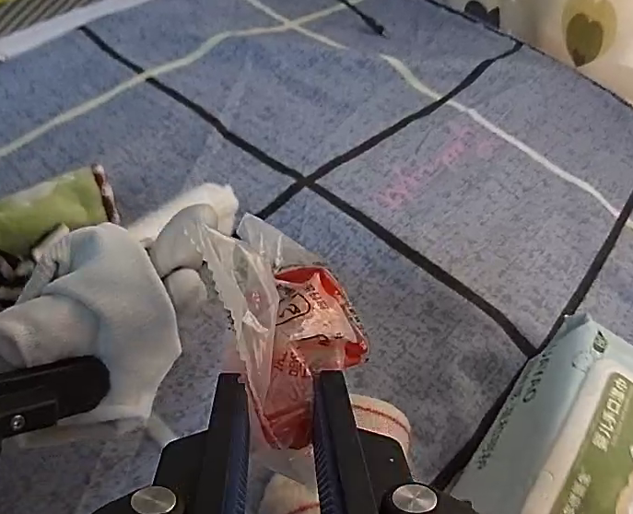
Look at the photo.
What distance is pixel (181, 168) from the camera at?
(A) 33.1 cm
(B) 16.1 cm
A

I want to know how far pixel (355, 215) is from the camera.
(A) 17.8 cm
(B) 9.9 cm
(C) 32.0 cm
C

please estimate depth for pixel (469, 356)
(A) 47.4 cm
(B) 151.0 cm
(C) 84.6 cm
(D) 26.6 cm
D

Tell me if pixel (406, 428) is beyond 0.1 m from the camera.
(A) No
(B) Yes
B

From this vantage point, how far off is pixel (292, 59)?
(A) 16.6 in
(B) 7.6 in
A

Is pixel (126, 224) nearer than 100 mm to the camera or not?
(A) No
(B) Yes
A

